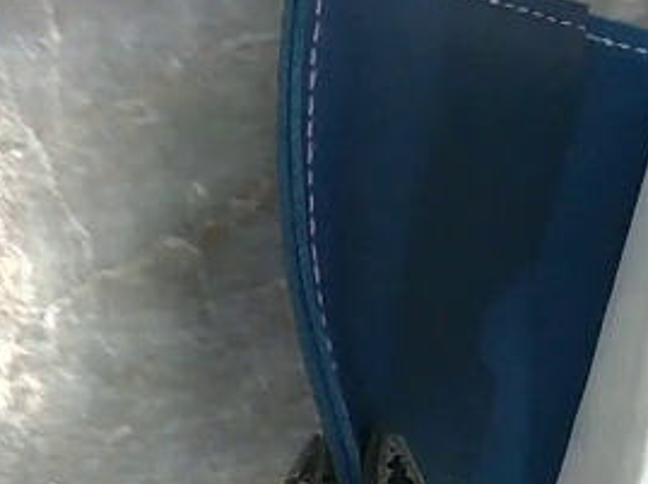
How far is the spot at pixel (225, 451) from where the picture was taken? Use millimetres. roughly 158 mm
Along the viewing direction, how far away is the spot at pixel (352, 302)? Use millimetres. roughly 148 mm
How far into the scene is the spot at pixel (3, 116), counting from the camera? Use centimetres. roughly 14.4 cm
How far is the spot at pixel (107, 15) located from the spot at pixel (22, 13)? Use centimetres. roughly 1.2 cm
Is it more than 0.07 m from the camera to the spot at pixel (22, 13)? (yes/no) yes
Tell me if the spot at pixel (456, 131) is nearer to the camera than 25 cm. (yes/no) yes
